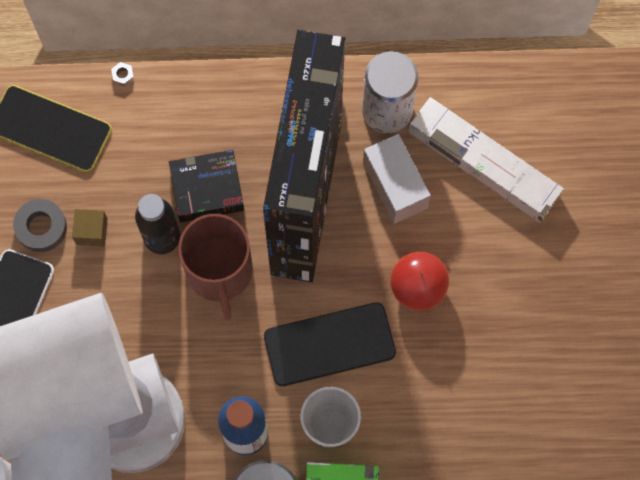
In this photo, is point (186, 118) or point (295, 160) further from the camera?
point (186, 118)

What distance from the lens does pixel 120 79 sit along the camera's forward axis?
1989mm

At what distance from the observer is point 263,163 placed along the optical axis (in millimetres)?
1973

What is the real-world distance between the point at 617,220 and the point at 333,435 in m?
0.454

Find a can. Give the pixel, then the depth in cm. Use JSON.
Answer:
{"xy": [389, 92], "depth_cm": 187.0}

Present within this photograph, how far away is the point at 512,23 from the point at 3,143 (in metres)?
1.035

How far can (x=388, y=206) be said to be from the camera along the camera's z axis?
6.340 ft

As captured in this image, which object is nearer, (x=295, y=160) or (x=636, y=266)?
(x=295, y=160)

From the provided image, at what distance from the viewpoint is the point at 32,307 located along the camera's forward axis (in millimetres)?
1913

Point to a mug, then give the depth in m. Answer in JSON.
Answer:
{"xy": [216, 258], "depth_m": 1.935}

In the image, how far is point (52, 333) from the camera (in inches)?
43.90

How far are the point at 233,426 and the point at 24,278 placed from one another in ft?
1.194

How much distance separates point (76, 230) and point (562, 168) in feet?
2.041

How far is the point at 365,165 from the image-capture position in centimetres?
196.2

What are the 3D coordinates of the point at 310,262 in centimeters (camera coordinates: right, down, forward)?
(-1.1, 2.7, 183.5)

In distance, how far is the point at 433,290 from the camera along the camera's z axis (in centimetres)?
186.7

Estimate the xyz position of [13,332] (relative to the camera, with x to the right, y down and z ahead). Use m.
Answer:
(-0.224, 0.068, 1.123)

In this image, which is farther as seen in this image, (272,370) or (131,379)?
(272,370)

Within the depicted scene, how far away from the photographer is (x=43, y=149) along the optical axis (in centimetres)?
196.9
